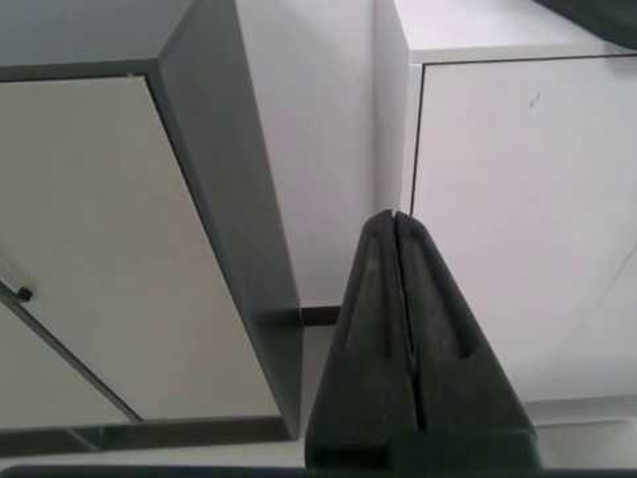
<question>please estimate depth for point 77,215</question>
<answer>41.1 cm.</answer>
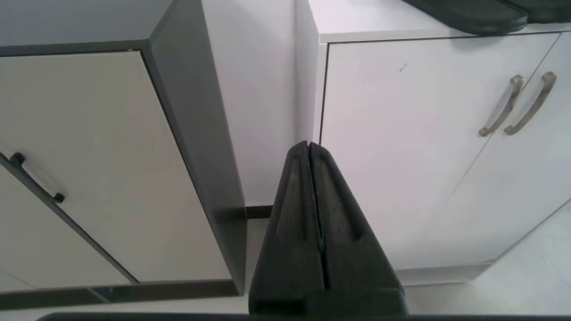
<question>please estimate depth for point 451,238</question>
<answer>62.0 cm.</answer>
